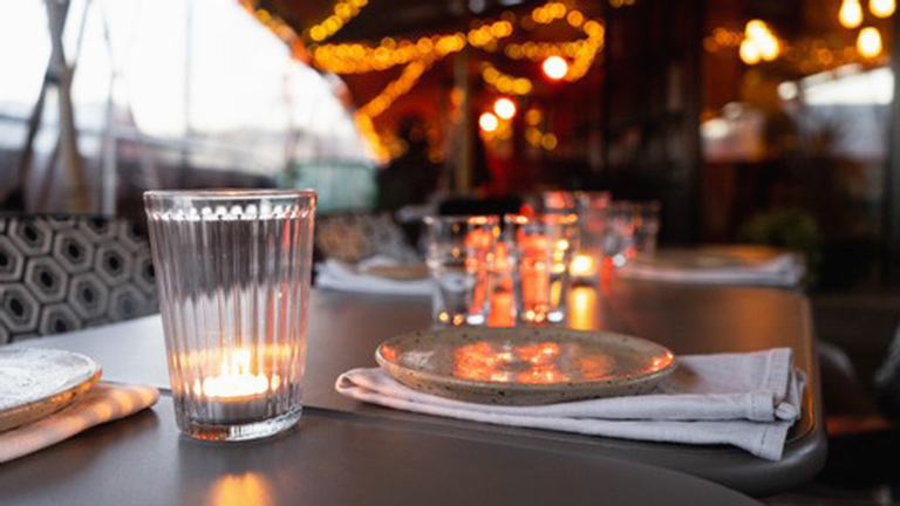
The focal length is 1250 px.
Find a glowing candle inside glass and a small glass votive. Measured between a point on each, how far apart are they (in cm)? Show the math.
Glowing candle inside glass: pixel (237, 390), depth ≈ 58.7 cm
Small glass votive: pixel (233, 307), depth ≈ 58.3 cm
Offset across the image ≈ 3.9 cm
Depth offset = 58.7 − 58.3 = 0.4 cm
Distance = √(offset across the image² + depth offset²) = √(3.9² + 0.4²) = 3.9 cm
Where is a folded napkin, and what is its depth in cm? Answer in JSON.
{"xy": [655, 415], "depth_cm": 60.2}
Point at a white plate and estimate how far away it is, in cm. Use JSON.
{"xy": [525, 363], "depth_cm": 71.1}
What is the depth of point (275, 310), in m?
0.594
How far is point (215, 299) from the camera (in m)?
0.581
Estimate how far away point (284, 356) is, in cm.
60.1
